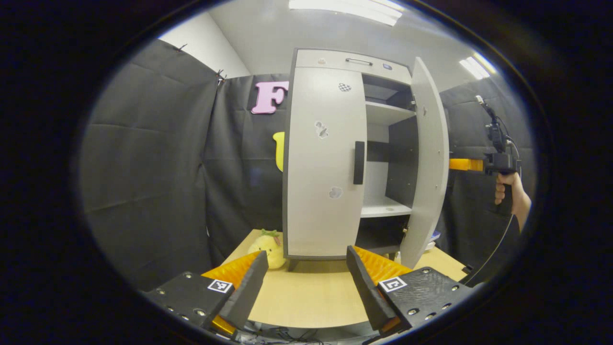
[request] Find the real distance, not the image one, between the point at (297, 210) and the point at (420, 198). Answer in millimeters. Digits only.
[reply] 438
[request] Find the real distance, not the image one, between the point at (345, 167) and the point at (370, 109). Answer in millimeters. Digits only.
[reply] 272
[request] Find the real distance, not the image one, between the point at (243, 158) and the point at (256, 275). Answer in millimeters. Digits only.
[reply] 888
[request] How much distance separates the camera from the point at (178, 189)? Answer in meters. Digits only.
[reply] 0.618
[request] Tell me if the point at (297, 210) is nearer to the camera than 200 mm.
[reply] nope
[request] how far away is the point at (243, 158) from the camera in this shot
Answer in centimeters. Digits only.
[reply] 89.4
